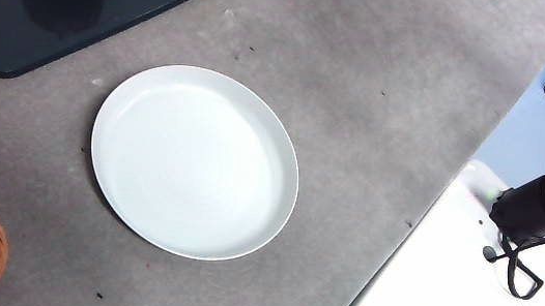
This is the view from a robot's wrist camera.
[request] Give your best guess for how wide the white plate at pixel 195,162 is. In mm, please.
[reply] 188
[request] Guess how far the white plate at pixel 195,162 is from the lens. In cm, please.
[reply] 42.4
